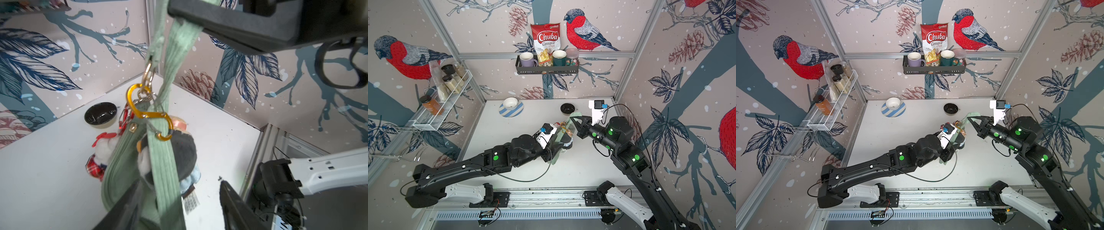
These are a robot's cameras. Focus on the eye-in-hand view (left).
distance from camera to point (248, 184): 42.2 centimetres
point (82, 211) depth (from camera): 34.3 centimetres
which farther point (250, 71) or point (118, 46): Point (118, 46)
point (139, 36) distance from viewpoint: 73.5 centimetres
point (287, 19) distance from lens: 7.2 centimetres
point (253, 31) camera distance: 7.6 centimetres
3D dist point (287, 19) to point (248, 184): 46.9 centimetres
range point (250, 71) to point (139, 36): 61.4 centimetres
